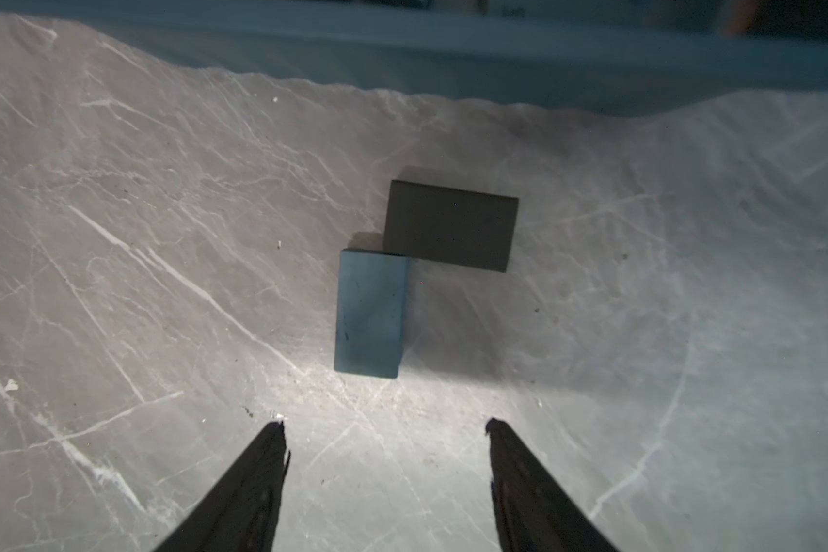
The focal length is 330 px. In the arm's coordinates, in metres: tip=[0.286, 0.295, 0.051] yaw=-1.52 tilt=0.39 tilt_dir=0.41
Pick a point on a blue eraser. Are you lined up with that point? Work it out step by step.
Blue eraser: at (371, 312)
Going straight down, the gripper lands at: (402, 378)
Error right in the image ≈ -0.011 m
Error up in the image ≈ 0.029 m
Image right, in the arm's axes = (cos(yaw), sin(yaw)) = (cos(-1.52), sin(-1.52)) = (0.051, -0.999)
Image up, in the arm's axes = (-sin(yaw), cos(yaw)) = (0.999, 0.051)
Move = error right × image right + error up × image up = -0.011 × (0.051, -0.999) + 0.029 × (0.999, 0.051) = (0.028, 0.012) m
Goal = tip + move = (0.286, 0.295) + (0.028, 0.012) = (0.314, 0.307) m
Distance to move = √(0.028² + 0.012²) = 0.030 m
Lined up (within 0.02 m)? 0.030 ≥ 0.02, so no
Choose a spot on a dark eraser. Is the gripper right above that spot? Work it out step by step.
Dark eraser: at (451, 225)
Going straight down, the gripper lands at: (402, 378)
Error right in the image ≈ 0.017 m
Error up in the image ≈ 0.058 m
Image right, in the arm's axes = (cos(yaw), sin(yaw)) = (cos(-1.52), sin(-1.52)) = (0.051, -0.999)
Image up, in the arm's axes = (-sin(yaw), cos(yaw)) = (0.999, 0.051)
Move = error right × image right + error up × image up = 0.017 × (0.051, -0.999) + 0.058 × (0.999, 0.051) = (0.059, -0.014) m
Goal = tip + move = (0.286, 0.295) + (0.059, -0.014) = (0.345, 0.281) m
Distance to move = √(0.059² + (-0.014)²) = 0.061 m
Lined up (within 0.02 m)? 0.061 ≥ 0.02, so no
